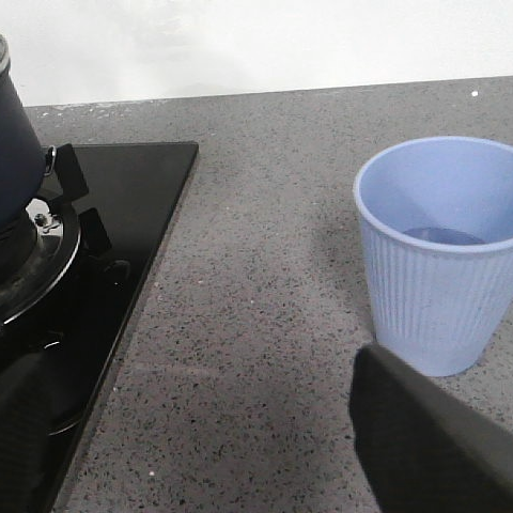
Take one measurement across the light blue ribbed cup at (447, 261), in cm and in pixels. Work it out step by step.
Real span ≈ 12.2 cm
Opposite edges: (447, 137), (447, 374)
Span in the image = 374 - 137 = 237 px
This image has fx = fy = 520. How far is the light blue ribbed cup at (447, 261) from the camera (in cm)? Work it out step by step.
Distance from the camera = focal length * real span / span in the image = 520 * 12.2 / 237 = 26.8 cm
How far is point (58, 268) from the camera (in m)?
0.387
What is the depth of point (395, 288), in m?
0.242
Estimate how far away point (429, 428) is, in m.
0.083
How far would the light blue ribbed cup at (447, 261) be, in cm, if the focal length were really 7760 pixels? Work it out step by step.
Distance from the camera = focal length * real span / span in the image = 7760 * 12.2 / 237 = 399.5 cm
